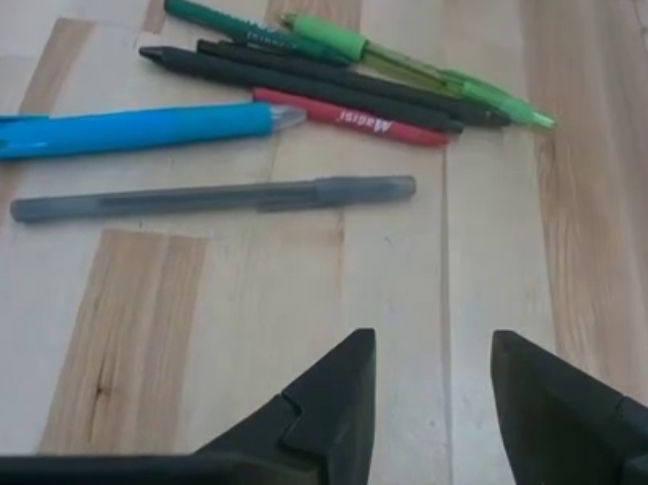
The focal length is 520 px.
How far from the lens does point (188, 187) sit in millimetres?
215

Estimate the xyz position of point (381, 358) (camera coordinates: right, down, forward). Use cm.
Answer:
(2.2, 4.3, 19.0)

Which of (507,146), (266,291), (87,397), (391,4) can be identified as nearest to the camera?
(87,397)

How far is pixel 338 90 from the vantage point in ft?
0.768

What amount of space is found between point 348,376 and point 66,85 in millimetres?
206

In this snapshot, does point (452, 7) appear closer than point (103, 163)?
No

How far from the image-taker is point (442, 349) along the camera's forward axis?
194 millimetres

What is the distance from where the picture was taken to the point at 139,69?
9.42 inches

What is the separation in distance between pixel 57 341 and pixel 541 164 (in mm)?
210

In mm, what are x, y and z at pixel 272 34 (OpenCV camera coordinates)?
(-23, -96, 248)

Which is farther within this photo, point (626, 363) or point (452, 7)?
point (452, 7)

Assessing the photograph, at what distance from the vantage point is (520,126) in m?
0.246

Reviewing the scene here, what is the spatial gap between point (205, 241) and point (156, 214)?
22mm

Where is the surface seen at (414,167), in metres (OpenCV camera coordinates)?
(0.040, -0.033, 0.230)

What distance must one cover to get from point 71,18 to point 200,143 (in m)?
0.088

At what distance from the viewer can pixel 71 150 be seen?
211mm

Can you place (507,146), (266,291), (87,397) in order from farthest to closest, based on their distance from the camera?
1. (507,146)
2. (266,291)
3. (87,397)

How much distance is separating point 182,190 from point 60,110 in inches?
2.47

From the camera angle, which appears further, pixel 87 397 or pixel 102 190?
pixel 102 190

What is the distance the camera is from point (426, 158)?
23.2cm

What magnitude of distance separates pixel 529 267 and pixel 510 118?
0.250 feet

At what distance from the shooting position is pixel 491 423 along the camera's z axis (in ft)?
0.599

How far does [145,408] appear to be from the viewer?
17.8 centimetres
